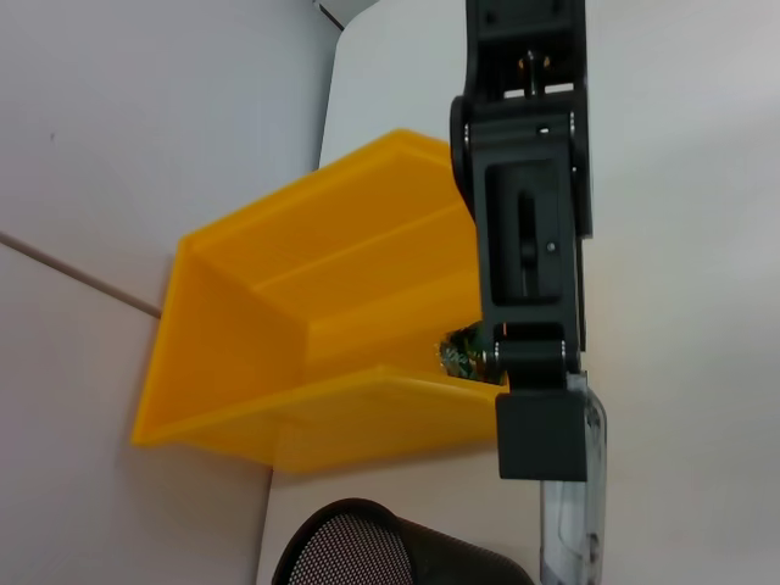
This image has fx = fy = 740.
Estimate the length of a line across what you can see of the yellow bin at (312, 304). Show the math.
Physical span ≈ 17.3 cm
Edge pixels: (280, 192), (326, 467)
Span in the image = √((326 - 280)² + (467 - 192)²) = 279 px
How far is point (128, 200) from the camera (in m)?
0.478
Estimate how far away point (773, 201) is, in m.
0.363
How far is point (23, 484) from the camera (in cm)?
38.3
